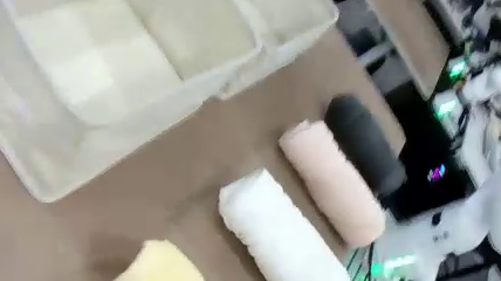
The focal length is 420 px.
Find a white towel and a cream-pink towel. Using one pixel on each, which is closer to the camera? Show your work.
White towel: pixel (308, 278), depth ≈ 49.9 cm
Cream-pink towel: pixel (336, 187), depth ≈ 64.2 cm
Compare the depths: 49.9 < 64.2
Closer to the camera: white towel
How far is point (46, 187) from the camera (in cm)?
33.8
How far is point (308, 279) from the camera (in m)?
0.499
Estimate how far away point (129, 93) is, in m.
0.461
